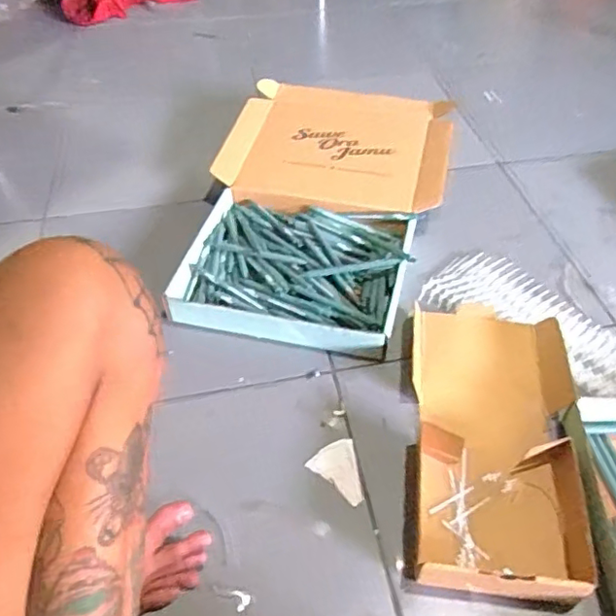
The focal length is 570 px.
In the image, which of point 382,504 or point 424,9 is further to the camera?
point 424,9

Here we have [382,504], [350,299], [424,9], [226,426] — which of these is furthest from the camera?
[424,9]

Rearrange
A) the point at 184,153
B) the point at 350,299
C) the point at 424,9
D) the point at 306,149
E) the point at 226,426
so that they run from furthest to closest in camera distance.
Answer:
the point at 424,9, the point at 184,153, the point at 306,149, the point at 350,299, the point at 226,426

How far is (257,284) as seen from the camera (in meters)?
0.803

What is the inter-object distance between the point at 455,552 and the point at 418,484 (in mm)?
76

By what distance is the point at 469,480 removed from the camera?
634 mm

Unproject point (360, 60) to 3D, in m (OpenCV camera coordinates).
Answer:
(0.168, -0.785, 1.799)

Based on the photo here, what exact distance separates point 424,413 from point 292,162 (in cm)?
47.6

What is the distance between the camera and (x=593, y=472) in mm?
617

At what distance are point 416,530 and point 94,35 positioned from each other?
1.411 metres

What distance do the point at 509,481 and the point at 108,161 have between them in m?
1.011

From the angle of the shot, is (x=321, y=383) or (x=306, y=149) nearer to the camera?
(x=321, y=383)

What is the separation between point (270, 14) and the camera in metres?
1.495

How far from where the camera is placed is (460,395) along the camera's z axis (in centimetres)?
70.8

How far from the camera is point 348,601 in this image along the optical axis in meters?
0.562

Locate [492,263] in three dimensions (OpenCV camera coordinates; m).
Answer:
(0.275, -0.066, 0.849)

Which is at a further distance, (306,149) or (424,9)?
(424,9)

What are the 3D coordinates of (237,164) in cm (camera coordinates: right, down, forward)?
(-11.7, -23.8, 95.1)

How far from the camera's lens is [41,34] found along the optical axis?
4.763 ft

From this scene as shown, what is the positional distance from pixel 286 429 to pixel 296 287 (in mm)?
206

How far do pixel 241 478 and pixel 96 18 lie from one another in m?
1.341

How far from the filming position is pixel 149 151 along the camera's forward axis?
1.233 m

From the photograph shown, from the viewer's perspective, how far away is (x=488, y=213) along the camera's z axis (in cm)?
93.6
